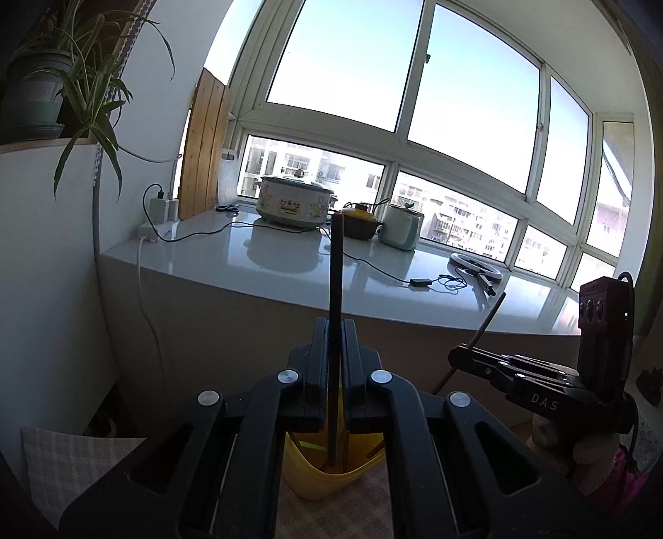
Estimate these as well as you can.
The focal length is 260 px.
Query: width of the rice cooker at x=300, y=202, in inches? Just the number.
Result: 6.0
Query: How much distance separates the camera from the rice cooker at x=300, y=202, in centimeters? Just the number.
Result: 79.1
